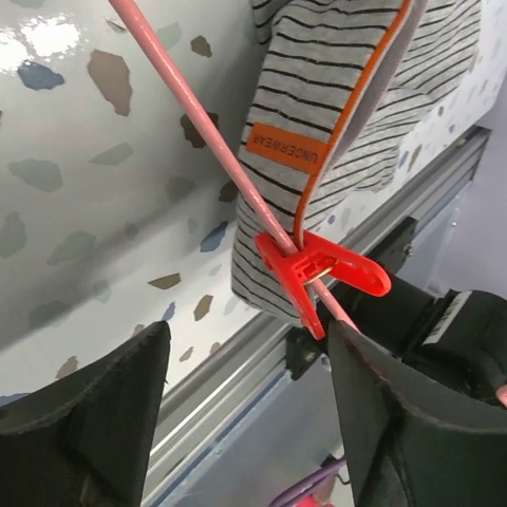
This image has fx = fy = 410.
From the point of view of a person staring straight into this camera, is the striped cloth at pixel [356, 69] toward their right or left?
Left
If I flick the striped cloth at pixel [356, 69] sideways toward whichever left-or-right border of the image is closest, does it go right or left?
Right
